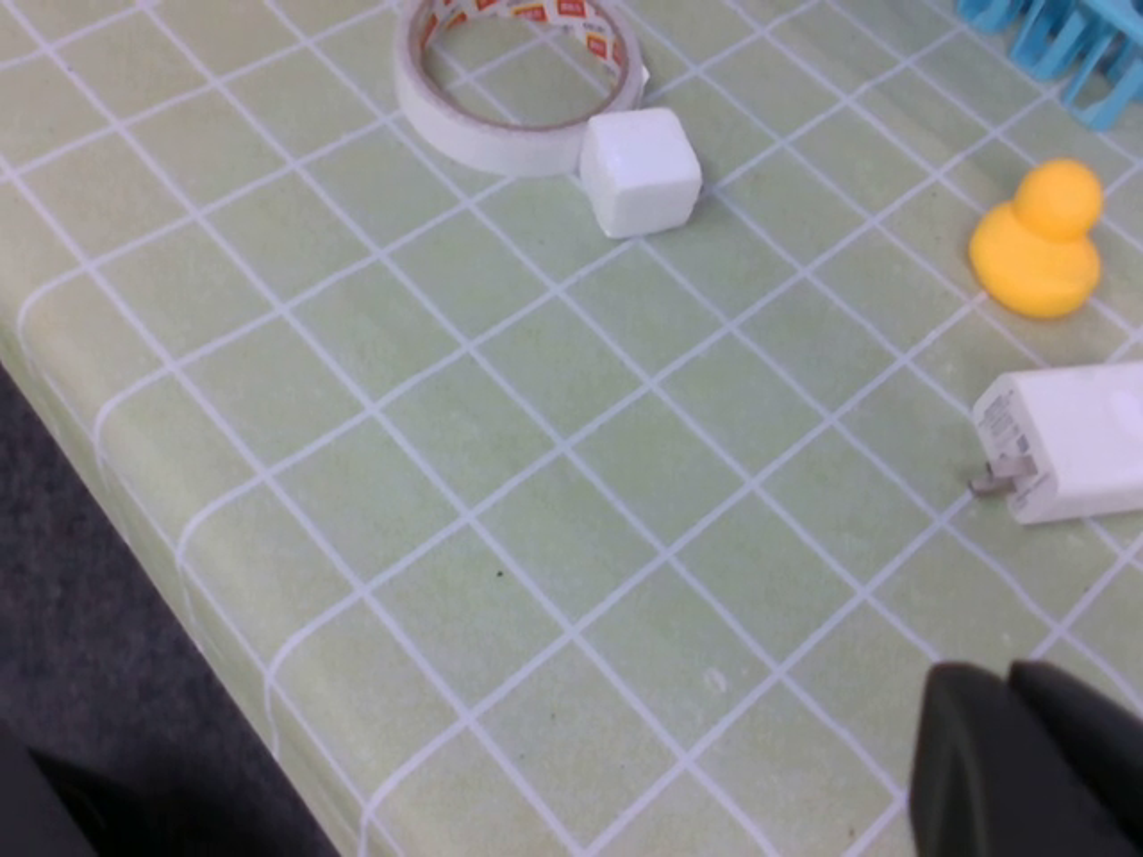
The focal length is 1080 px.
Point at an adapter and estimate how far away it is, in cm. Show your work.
Pixel: (1061, 429)
Edges: (1056, 370), (1056, 520)
Size in the image = 520 − 370 = 150 px
Real size ≈ 5.0 cm
Distance from the camera = focal length × real size / size in the image = 1080 × 5.0 / 150 = 36.0 cm
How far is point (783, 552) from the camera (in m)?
0.347
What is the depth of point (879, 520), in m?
0.358
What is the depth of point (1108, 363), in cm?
40.5
